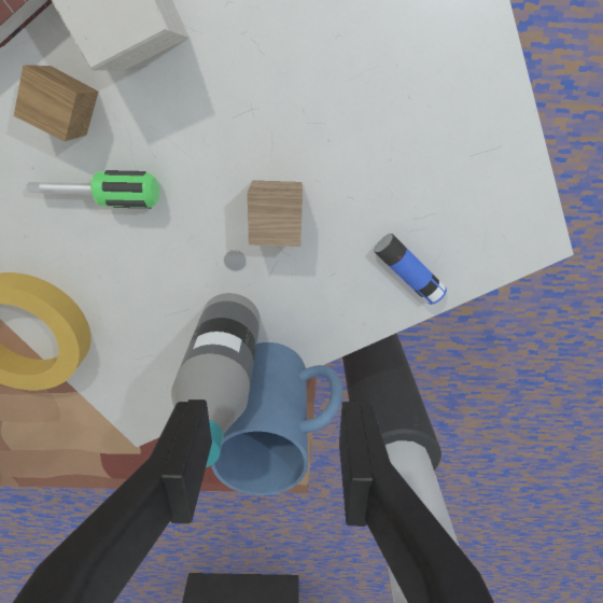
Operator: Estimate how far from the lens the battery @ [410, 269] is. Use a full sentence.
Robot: The battery @ [410, 269] is at a depth of 33.6 cm.
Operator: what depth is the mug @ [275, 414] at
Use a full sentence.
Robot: The mug @ [275, 414] lies at roughly 31.4 cm from the camera.
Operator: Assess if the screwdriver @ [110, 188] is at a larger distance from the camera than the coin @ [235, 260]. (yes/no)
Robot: no
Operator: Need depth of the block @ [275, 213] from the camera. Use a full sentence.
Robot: The distance between the lens and the block @ [275, 213] is 29.5 cm.
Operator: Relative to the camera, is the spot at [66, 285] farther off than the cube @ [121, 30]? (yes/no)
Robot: yes
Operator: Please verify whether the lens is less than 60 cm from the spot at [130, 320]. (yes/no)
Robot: yes
